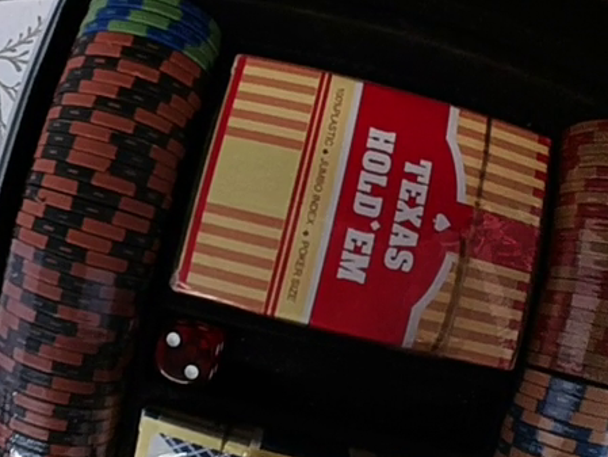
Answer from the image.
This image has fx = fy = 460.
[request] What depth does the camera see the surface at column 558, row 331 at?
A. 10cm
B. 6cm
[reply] A. 10cm
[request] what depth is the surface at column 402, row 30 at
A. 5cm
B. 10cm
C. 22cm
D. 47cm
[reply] B. 10cm
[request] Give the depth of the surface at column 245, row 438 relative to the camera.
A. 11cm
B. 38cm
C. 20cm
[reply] A. 11cm
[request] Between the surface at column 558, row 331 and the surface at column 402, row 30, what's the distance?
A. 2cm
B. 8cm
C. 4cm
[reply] B. 8cm
